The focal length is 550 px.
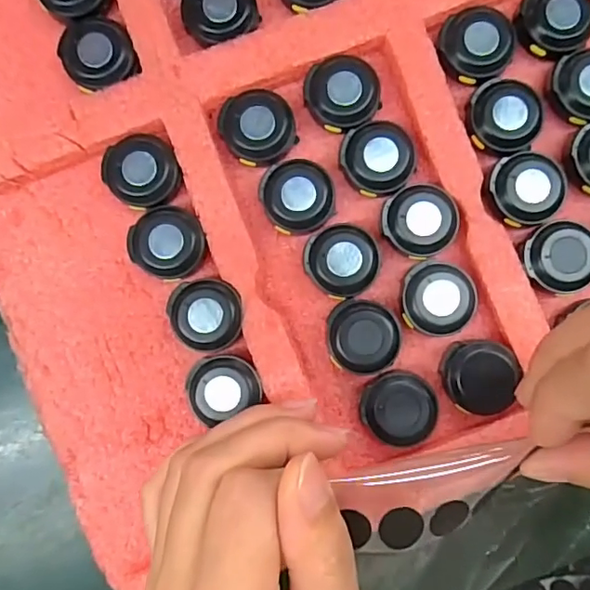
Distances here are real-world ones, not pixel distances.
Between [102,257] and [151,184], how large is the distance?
38mm

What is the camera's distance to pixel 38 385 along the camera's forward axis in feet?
0.76

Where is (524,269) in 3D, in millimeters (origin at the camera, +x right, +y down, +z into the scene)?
(93, -10, 221)

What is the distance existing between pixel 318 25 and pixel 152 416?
0.574ft

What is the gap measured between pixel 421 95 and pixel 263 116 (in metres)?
0.07

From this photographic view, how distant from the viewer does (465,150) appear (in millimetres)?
223

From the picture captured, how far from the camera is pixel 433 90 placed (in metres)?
0.22

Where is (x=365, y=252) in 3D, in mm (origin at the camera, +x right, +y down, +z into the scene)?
(28, -17, 221)

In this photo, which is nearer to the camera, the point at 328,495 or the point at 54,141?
the point at 328,495

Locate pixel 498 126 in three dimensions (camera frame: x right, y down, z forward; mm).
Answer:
(82, -68, 222)

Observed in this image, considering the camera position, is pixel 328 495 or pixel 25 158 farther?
pixel 25 158

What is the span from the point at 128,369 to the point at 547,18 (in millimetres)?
225

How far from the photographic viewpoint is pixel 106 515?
0.23 metres

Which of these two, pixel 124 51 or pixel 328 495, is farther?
pixel 124 51

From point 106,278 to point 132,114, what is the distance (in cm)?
6.8

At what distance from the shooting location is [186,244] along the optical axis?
223 mm

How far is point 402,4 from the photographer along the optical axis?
22.6 cm

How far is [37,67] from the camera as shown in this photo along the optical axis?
0.772ft

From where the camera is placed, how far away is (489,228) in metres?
0.22

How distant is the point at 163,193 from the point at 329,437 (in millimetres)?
119

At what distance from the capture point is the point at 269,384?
22.1 cm
